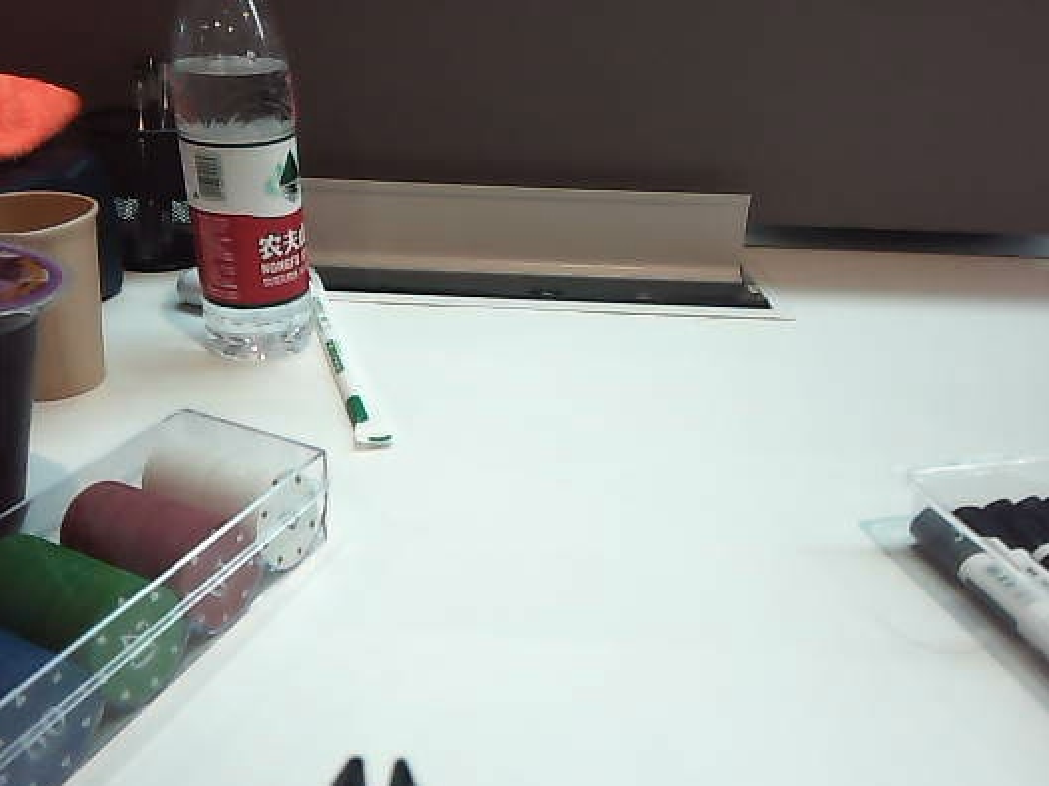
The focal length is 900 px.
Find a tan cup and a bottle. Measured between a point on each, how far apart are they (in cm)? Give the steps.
Tan cup: at (66, 376), depth: about 48.7 cm
Bottle: at (230, 66), depth: about 46.0 cm
Offset in the image plane: about 18.1 cm
Depth offset = 48.7 - 46.0 = 2.7 cm
Distance = sqrt(offset in the image plane^2 + depth offset^2) = sqrt(18.1^2 + 2.7^2) = 18.3 cm
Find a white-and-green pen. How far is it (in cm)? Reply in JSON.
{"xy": [371, 429], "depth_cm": 46.1}
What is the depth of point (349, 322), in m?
0.592
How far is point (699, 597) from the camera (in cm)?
35.6
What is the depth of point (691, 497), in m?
0.419
